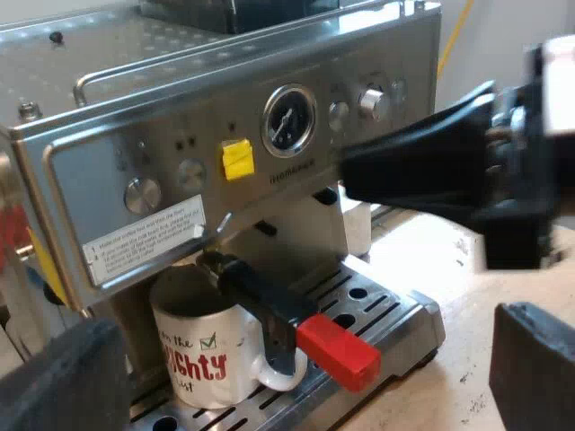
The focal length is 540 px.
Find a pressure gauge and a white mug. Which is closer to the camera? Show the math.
Pressure gauge: at (288, 119), depth: about 33.0 cm
White mug: at (202, 359), depth: about 40.2 cm
Comparison: 33.0 < 40.2
Answer: pressure gauge
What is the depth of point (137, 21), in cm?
40.6
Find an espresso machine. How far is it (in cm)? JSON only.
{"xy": [180, 135], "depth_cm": 28.0}
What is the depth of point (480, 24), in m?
1.468
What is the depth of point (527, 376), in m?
0.102
